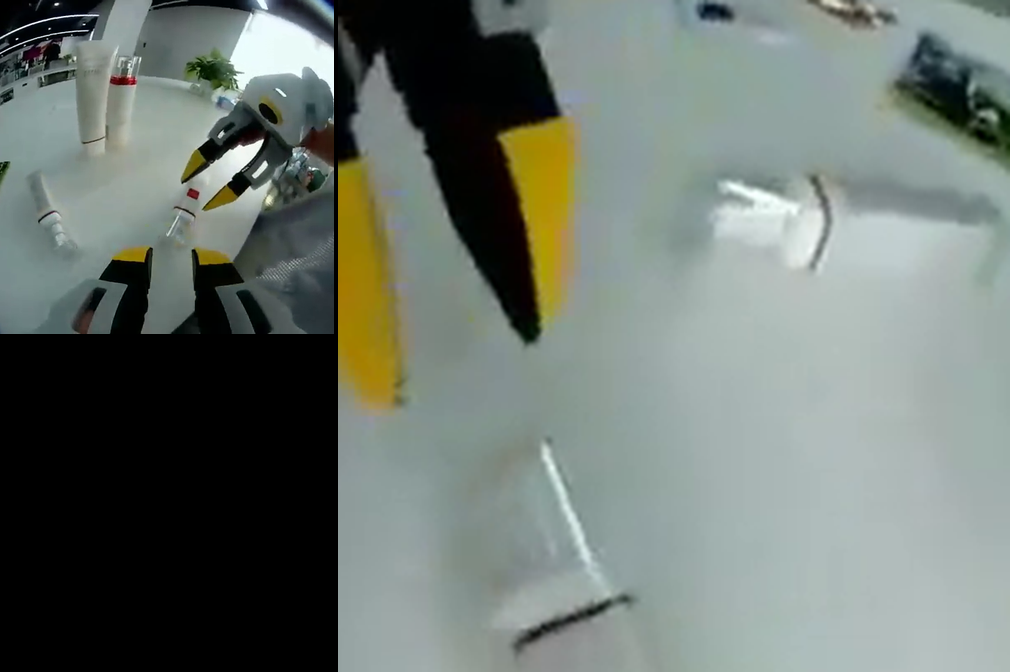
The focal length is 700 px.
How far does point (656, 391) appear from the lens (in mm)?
198

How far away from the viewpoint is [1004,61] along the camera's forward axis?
46.4 centimetres

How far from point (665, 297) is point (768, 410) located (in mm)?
50

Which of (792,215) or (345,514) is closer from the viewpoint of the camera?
(345,514)

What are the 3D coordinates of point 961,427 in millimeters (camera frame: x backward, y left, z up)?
(-214, -94, -27)

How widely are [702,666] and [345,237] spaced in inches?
4.74

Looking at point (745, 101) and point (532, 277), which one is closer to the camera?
point (532, 277)

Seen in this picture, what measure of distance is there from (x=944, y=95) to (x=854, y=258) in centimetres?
20.9

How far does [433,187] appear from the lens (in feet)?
0.783

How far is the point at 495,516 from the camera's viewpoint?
0.536ft

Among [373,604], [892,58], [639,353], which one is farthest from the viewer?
[892,58]

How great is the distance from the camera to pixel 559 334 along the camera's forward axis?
20.5cm

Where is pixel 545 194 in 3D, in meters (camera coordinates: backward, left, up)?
(-0.147, 0.027, 0.031)

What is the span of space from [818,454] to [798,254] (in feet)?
0.239

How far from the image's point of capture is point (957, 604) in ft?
0.565

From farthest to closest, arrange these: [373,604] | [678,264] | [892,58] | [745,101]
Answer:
[892,58]
[745,101]
[678,264]
[373,604]

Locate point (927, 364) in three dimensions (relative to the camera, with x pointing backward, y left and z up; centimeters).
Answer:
(-22.8, -8.7, -0.7)

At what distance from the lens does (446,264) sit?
21.5 cm

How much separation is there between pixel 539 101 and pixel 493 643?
0.398ft

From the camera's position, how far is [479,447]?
0.175m

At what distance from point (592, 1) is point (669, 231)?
0.671ft

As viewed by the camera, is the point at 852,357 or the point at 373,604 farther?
the point at 852,357

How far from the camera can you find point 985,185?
321mm
